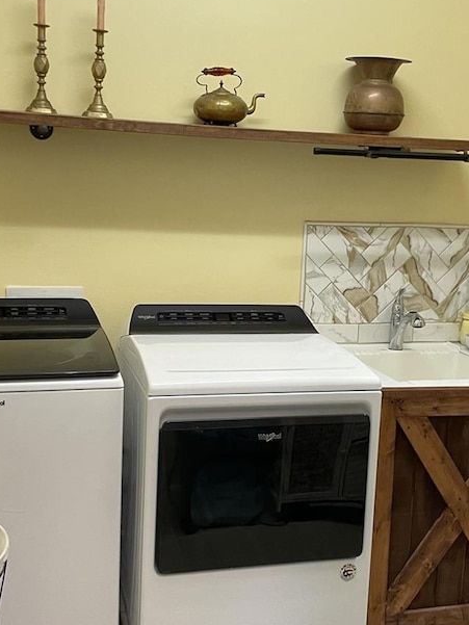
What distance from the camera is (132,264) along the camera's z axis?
9.14 ft

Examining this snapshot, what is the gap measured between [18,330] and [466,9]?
6.25ft

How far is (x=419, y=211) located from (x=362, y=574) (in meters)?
1.33

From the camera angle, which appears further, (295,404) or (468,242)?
(468,242)

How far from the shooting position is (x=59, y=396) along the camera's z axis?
2.12m

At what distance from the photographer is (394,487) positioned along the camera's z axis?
2.53m

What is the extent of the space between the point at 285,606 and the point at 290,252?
119 centimetres

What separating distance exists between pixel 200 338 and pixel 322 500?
640 millimetres

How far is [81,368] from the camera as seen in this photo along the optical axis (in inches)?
85.1

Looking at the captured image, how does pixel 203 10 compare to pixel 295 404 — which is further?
pixel 203 10

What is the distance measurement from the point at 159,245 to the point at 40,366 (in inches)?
31.1

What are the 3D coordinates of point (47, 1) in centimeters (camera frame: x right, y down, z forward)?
(-57, -95, 257)

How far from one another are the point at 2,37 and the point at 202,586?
1715mm

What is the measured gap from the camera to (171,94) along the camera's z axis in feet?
8.97

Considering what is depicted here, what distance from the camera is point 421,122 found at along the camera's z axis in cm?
299

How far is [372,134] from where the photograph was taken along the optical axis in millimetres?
2797

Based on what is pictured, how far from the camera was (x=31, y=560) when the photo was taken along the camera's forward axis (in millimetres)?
2159

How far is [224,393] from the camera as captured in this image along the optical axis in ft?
7.27

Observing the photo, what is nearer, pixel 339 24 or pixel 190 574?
pixel 190 574

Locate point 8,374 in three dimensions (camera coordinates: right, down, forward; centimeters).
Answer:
(-56, 16, 209)

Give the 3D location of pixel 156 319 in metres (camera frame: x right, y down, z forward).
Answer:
(-0.25, 0.02, 2.70)
